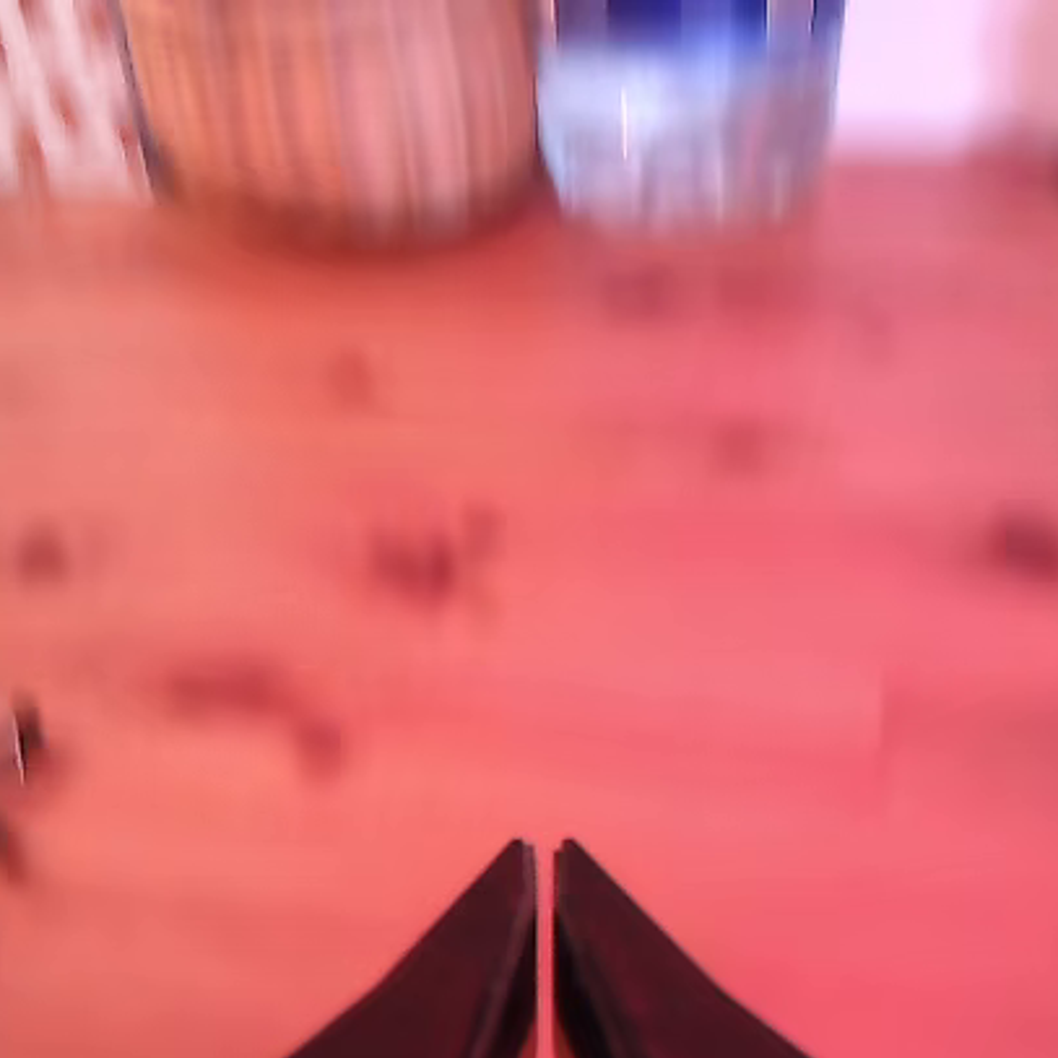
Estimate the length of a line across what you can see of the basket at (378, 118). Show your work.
True size ≈ 19.8 cm
Edge pixels: (146, 118), (534, 118)
Apparent size = 534 − 146 = 388 px
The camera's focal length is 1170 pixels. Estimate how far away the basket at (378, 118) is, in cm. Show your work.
Depth = focal length × true size / apparent size = 1170 × 19.8 / 388 = 59.7 cm
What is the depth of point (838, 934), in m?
0.269
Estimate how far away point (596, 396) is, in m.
0.462
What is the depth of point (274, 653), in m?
0.354
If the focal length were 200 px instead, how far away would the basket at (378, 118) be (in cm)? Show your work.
Depth = focal length × true size / apparent size = 200 × 19.8 / 388 = 10.2 cm
